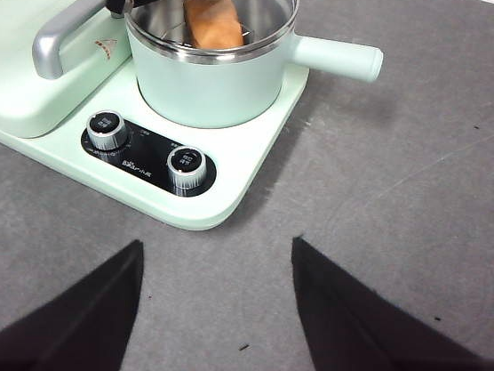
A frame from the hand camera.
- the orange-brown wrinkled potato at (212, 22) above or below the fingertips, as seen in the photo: Above
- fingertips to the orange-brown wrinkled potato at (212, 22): Left by 0 in, up by 2 in and forward by 11 in
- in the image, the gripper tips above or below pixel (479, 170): Below
